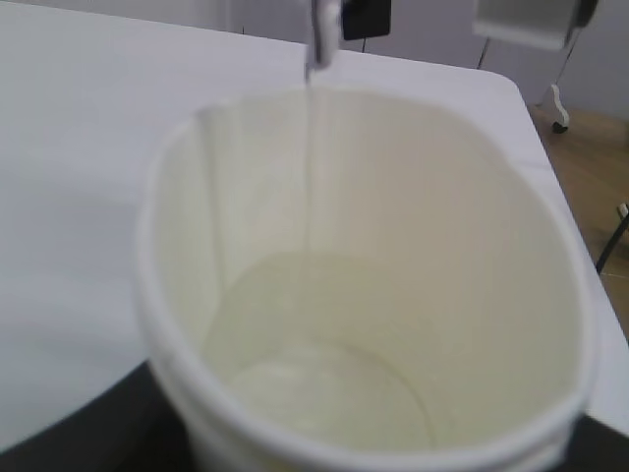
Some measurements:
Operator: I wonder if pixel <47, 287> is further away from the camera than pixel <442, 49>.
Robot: no
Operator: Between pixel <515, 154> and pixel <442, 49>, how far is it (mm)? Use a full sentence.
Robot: Taking depth into account, pixel <442, 49> and pixel <515, 154> are 1383 mm apart.
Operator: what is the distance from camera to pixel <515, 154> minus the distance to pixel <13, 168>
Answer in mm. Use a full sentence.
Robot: Compared with pixel <13, 168>, pixel <515, 154> is farther from the lens by 65 mm.
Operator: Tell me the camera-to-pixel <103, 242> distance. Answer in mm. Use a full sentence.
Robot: The range from the camera to pixel <103, 242> is 256 mm.
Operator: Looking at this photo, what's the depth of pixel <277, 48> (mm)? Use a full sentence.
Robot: In this image, the depth of pixel <277, 48> is roughly 474 mm.
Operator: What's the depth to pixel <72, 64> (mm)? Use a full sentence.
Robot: Pixel <72, 64> appears at a camera distance of 401 mm.
